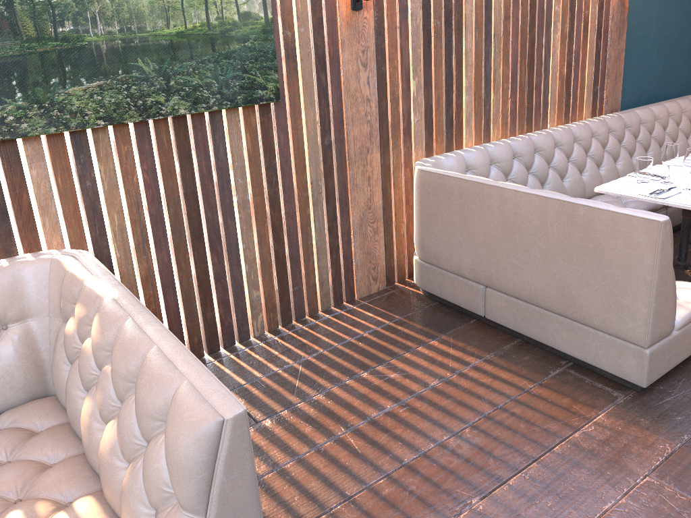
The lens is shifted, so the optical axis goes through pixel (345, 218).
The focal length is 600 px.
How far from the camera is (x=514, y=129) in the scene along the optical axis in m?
4.50

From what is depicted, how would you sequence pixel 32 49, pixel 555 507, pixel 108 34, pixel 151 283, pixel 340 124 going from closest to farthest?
pixel 555 507, pixel 32 49, pixel 108 34, pixel 151 283, pixel 340 124

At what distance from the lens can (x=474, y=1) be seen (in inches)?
157

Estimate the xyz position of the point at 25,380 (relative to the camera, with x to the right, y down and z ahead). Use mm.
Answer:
(-1325, 668, 2470)

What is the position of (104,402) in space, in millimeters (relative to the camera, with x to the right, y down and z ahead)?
(-773, 588, 1913)

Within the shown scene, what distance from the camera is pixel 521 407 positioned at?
2.74 meters

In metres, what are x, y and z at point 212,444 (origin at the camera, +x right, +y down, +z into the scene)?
(-0.31, 0.53, 1.40)

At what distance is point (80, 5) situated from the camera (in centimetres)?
254

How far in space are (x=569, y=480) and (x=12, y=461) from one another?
81.9 inches

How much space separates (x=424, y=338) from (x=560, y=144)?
2068mm

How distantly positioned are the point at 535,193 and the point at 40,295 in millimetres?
2333

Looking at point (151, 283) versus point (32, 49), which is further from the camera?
point (151, 283)

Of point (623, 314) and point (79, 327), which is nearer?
point (79, 327)

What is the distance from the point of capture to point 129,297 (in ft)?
6.85

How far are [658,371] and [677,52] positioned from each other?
4187 mm

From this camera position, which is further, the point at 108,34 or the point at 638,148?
the point at 638,148

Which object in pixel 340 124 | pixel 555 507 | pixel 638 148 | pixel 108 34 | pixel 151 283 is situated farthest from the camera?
pixel 638 148

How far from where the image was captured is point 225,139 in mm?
3135

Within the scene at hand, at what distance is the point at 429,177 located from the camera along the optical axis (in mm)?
3585

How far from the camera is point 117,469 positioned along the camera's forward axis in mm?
1819

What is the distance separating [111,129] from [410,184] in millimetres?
1947

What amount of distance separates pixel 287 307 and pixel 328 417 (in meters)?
0.97

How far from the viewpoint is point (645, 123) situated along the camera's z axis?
5.19 meters
